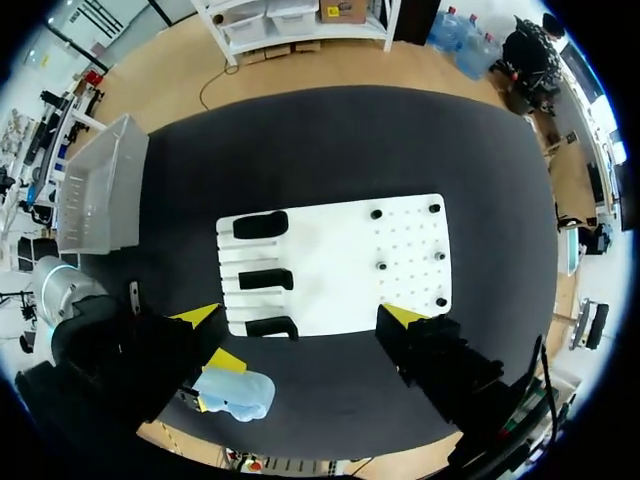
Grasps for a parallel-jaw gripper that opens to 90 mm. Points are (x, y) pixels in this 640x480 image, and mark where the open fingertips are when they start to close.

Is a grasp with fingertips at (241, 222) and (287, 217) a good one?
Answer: No

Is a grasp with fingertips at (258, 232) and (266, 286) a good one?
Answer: No

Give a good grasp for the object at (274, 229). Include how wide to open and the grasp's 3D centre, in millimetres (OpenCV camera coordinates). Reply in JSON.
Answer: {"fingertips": [[262, 207], [266, 248]], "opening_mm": 49, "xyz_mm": [-50, -7, 243]}

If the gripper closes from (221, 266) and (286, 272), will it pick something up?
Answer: No

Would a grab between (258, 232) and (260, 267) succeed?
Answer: No

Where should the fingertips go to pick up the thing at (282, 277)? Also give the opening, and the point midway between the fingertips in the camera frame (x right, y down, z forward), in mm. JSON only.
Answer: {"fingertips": [[267, 259], [272, 294]], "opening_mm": 41, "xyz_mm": [-44, 51, 239]}

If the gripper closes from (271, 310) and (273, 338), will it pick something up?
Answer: Yes

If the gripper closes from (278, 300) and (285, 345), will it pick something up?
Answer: Yes

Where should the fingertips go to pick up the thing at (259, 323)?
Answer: [[271, 308], [277, 340]]

